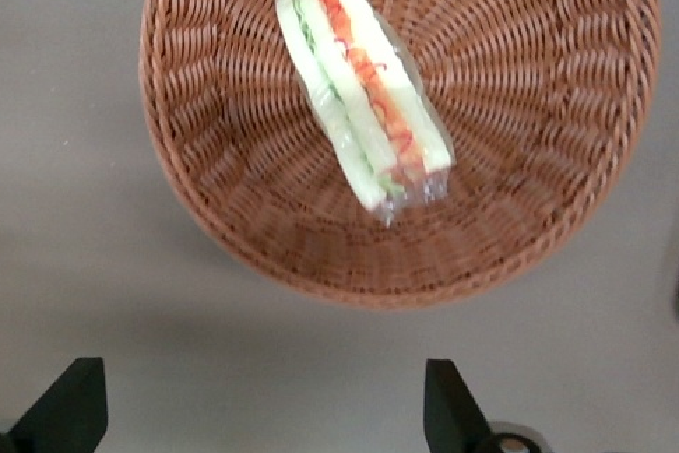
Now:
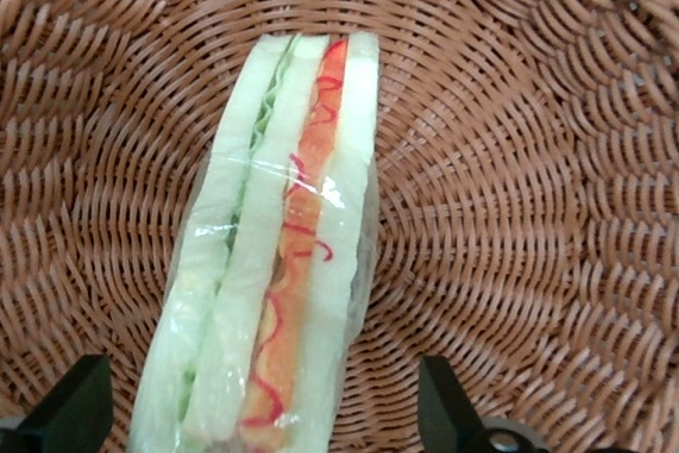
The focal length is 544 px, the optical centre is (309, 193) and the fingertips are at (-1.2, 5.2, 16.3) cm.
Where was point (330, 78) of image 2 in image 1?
out of view
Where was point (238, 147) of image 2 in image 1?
[307, 58]
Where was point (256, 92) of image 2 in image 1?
[296, 28]
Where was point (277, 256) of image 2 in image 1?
[362, 86]
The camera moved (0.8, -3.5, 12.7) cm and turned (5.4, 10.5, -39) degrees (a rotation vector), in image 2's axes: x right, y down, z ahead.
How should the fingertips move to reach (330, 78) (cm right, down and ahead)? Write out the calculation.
Same point in image 1: out of view, so can't triangulate
Estimated depth ≈ 17.4 cm
Right of the camera = (x − centre x) × depth / focal length = (330 − 309) × 17.4 / 544 = 0.7 cm
Down from the camera = (y − centre y) × depth / focal length = (78 − 193) × 17.4 / 544 = -3.7 cm
Offset = (right, down, depth) − fingertips = (0.7, -3.7, 17.4) − (-1.2, 5.2, 16.3) = (1.9, -8.9, 1.1) cm
Between the fingers? no
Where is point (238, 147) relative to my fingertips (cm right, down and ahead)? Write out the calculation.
Same point in image 1: (307, 58)
Lens distortion: small
Without the rotation = (307, 58) rotated by (-5.4, -10.5, 39) degrees = (283, 103)
Disparity in x = 283 − 238 = 45 px
Pixels from centre = 283 − 309 = -26 px
Depth = (focal length × move right − pixels from centre × move ahead) / disparity = (544 × 0.8 − (-26) × 12.7) / 45 = (435.2 − (-330.2)) / 45 = 765.4 / 45 = 17.0 cm
Right of the camera = (x − centre x) × depth / focal length = (238 − 309) × 17.0 / 544 = -2.2 cm
Down from the camera = (y − centre y) × depth / focal length = (147 − 193) × 17.0 / 544 = -1.4 cm
Offset = (right, down, depth) − fingertips = (-2.2, -1.4, 17.0) − (-1.2, 5.2, 16.3) = (-1.0, -6.6, 0.7) cm
Between the fingers? no
